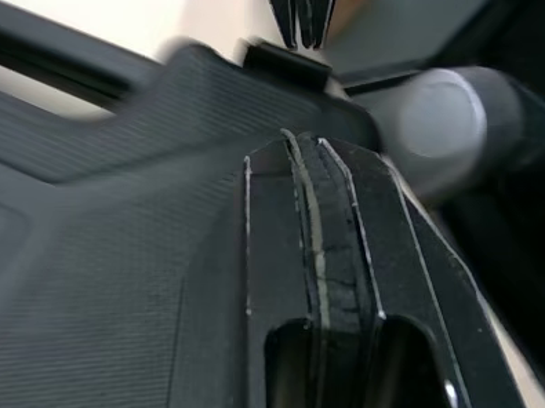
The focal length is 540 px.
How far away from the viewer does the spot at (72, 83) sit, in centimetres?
It's roughly 18.2 cm from the lens.
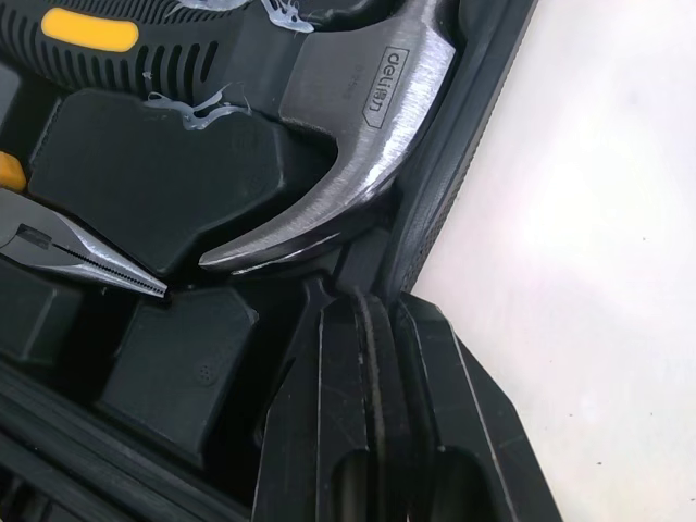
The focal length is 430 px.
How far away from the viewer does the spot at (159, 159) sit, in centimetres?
It's roughly 11.1 cm from the lens.
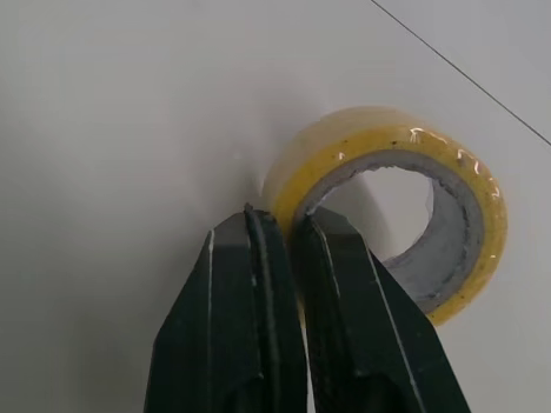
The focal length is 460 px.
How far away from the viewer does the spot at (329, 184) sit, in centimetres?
It's roughly 8.9 cm from the lens.
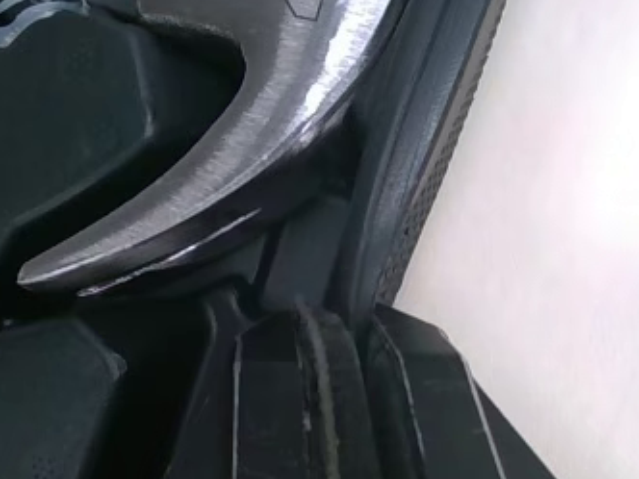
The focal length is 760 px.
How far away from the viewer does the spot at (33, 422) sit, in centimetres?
It's roughly 9.5 cm from the lens.
